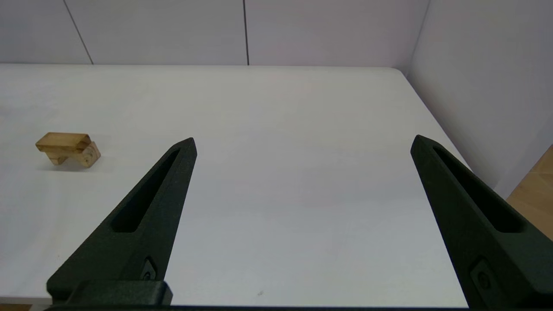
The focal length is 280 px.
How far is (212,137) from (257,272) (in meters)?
0.25

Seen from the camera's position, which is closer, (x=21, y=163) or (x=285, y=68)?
(x=21, y=163)

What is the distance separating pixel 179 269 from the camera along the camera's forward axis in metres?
0.29

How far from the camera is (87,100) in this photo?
0.57m

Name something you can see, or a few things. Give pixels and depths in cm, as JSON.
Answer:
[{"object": "arched block", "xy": [89, 157], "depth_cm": 40.6}]

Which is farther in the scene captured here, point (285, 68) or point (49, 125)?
point (285, 68)

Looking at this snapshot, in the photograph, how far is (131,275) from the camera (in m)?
0.07

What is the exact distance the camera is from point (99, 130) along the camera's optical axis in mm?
486

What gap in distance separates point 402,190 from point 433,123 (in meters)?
0.20

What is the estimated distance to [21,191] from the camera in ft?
1.23

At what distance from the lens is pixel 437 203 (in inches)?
4.00

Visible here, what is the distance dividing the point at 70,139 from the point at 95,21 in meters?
0.39

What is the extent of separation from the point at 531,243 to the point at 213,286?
10.36 inches

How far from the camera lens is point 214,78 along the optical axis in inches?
25.29

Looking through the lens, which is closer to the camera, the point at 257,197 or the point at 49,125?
the point at 257,197

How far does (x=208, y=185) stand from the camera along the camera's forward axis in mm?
381

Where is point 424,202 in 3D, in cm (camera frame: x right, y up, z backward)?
(18.9, -5.7, -35.6)

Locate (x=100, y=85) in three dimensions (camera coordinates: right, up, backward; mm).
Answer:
(-395, 161, -619)
